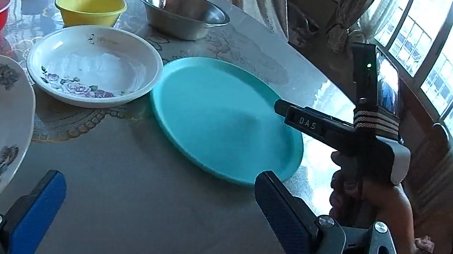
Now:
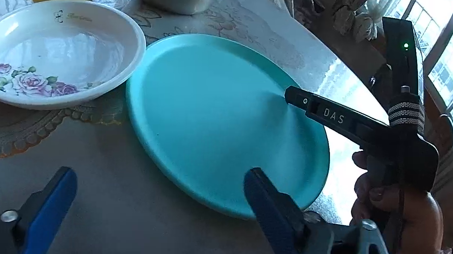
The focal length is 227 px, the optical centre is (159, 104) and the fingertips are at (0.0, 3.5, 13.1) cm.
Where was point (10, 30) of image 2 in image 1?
[54, 47]
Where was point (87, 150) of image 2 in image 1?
[124, 136]
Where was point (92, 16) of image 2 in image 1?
[118, 40]
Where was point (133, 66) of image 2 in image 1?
[154, 81]
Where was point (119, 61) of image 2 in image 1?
[143, 76]
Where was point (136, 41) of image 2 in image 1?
[156, 62]
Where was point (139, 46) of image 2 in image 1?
[158, 66]
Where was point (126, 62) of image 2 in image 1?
[149, 77]
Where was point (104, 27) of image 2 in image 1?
[128, 50]
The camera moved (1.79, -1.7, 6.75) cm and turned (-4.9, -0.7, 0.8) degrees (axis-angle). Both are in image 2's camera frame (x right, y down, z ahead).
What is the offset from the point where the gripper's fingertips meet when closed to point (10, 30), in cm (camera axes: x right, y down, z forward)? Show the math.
Same point in image 1: (54, 47)
Lens distortion: too large to triangulate
Estimated depth ≈ 17.9 cm
Right of the camera ≈ -14.5 cm
Down from the camera ≈ -7.3 cm
From the fingertips = (right, down, depth) - fingertips = (-14.5, -7.3, 17.9) - (0.0, 3.5, 13.1) = (-14.5, -10.8, 4.8) cm
If I closed now, would that point be between the fingertips? no
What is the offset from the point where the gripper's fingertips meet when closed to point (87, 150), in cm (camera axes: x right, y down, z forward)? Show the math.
Same point in image 1: (124, 136)
Lens distortion: too large to triangulate
Estimated depth ≈ 14.1 cm
Right of the camera ≈ -4.7 cm
Down from the camera ≈ 3.0 cm
From the fingertips = (right, down, depth) - fingertips = (-4.7, 3.0, 14.1) - (0.0, 3.5, 13.1) = (-4.7, -0.5, 1.0) cm
If I closed now, would that point be between the fingertips? maybe
